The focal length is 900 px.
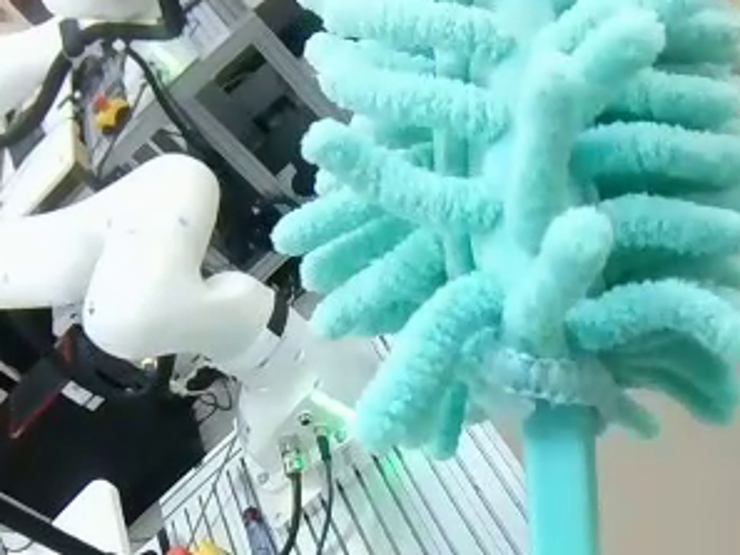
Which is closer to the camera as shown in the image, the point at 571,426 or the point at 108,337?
the point at 571,426

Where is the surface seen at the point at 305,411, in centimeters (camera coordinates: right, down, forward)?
(-8.2, 16.4, 111.0)

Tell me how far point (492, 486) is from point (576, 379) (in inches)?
34.95

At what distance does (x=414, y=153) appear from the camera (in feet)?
0.41

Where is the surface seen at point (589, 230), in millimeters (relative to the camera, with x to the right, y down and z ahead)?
(26, -6, 106)

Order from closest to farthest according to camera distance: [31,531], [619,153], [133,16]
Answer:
1. [619,153]
2. [31,531]
3. [133,16]

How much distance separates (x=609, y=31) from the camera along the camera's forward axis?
108mm

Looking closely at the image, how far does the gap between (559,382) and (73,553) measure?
2.070 ft

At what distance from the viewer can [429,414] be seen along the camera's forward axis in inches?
4.85

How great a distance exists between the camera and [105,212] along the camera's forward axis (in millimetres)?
1004

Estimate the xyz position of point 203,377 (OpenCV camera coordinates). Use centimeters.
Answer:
(-50.2, 28.5, 265.8)

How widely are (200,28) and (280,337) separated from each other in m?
1.67

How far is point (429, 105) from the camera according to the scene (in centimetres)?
11.8

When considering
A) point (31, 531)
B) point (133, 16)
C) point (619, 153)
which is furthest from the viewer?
point (133, 16)

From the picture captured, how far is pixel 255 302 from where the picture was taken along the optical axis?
1.05m

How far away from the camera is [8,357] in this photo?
311.0 centimetres

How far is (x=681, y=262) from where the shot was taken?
11.5cm

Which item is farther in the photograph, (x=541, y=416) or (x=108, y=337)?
(x=108, y=337)

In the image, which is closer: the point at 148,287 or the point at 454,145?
the point at 454,145

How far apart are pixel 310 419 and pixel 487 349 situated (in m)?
1.01

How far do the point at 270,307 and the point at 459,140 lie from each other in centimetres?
96.0

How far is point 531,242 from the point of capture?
11.2 centimetres

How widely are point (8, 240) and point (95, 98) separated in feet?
5.57
